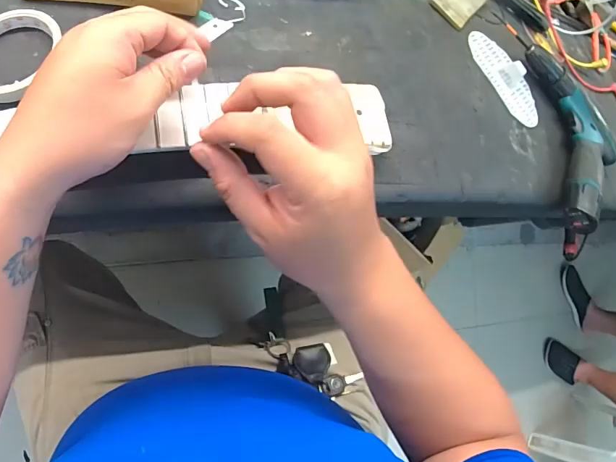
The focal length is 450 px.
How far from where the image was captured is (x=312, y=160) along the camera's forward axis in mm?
229

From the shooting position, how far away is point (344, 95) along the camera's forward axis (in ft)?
0.849

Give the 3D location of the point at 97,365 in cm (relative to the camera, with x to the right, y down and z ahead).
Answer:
(-24.4, 15.8, 46.2)

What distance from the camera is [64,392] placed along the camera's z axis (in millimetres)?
447

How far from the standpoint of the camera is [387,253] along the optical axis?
31.1 centimetres

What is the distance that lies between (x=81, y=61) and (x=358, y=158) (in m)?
0.156

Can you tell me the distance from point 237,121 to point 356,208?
81mm

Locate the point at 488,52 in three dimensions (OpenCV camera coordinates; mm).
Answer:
(233, -218, 484)

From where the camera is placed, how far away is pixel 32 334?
18.24 inches

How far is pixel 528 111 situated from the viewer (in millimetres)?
488

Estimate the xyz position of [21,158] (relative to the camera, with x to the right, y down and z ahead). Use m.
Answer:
(-0.137, -0.041, 0.184)

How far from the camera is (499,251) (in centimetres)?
140.5

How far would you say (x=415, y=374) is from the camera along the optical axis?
1.033 ft

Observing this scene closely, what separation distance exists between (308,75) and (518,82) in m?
0.387

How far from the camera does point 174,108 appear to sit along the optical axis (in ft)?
1.035
